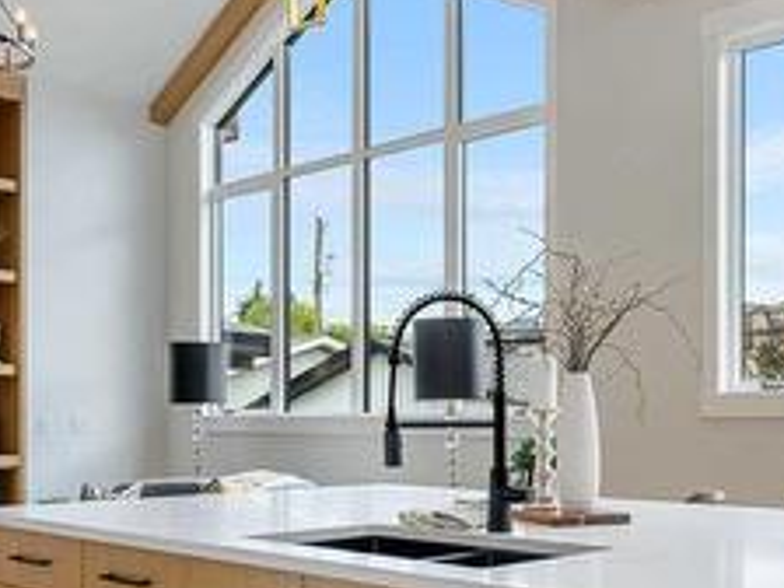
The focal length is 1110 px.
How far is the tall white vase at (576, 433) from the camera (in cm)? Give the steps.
Endpoints: (578, 372), (578, 511)
True size ~ 30.1 cm
Apparent size = 511 - 372 = 139 px
Distance from the camera = focal length * true size / apparent size = 1110 * 30.1 / 139 = 240.4 cm
